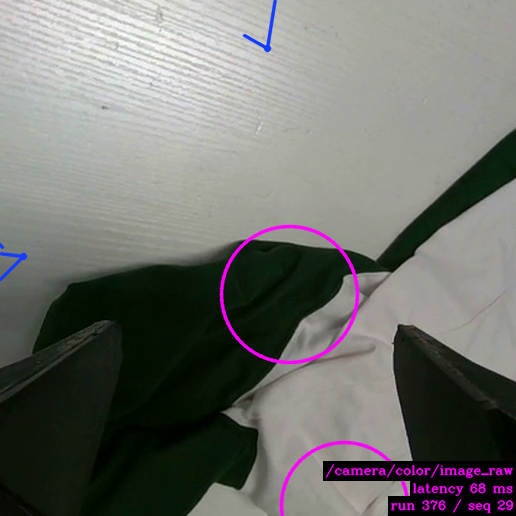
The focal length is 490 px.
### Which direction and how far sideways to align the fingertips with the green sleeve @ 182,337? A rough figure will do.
Roughly 40 mm to the left for the green sleeve @ 182,337.

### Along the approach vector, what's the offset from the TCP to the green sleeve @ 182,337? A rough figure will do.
Looks like 51 mm.

